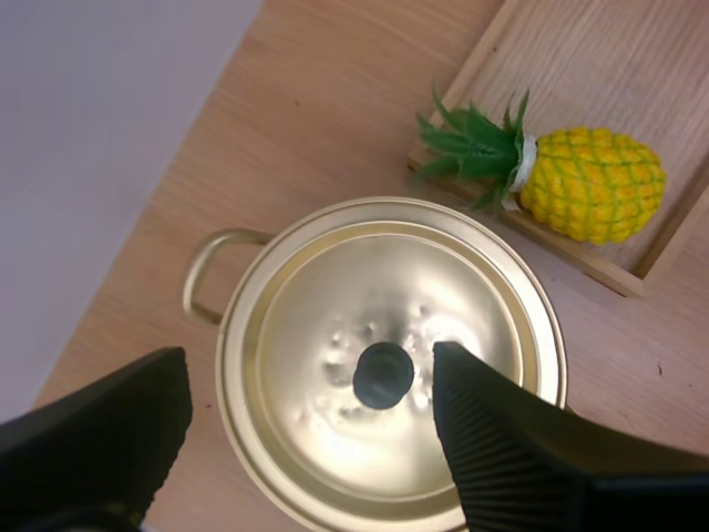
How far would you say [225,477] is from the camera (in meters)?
0.297

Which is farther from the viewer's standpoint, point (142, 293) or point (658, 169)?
point (142, 293)

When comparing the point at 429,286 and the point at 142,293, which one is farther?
the point at 142,293

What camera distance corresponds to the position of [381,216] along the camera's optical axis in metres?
0.214

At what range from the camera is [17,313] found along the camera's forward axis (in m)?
0.315

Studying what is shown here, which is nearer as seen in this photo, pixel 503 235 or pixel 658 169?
pixel 658 169

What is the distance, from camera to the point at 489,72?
269mm

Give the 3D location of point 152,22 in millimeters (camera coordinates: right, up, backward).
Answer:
(-152, 176, -309)

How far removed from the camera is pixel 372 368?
18.5 centimetres

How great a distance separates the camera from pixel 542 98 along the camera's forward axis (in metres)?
0.265

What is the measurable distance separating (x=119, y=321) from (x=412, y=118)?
251mm

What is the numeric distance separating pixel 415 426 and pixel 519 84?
0.696 ft

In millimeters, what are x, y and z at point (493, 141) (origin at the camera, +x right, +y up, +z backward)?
(67, 63, -219)

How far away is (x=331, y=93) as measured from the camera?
29.1 cm

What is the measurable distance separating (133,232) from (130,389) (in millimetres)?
251

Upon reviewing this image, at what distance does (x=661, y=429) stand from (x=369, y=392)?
0.665 ft

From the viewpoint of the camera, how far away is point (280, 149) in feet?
0.968

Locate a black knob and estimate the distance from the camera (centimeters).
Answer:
(384,376), 18.3 centimeters
